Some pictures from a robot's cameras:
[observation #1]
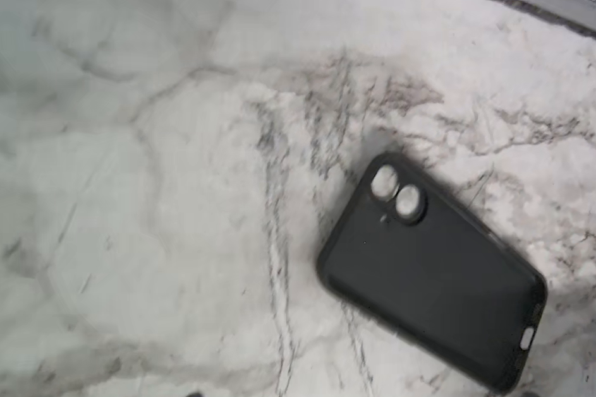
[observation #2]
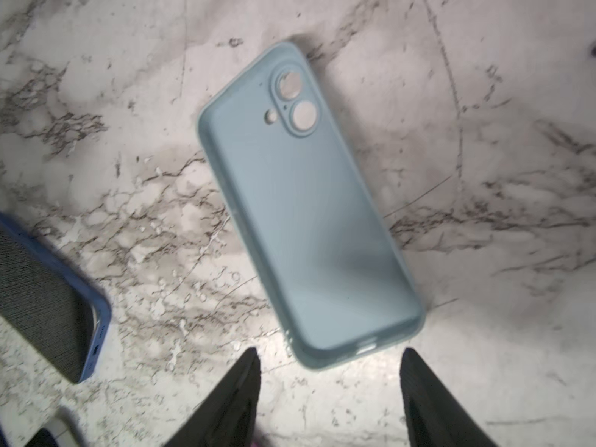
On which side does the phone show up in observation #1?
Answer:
Right
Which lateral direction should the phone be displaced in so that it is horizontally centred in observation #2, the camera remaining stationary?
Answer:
Right
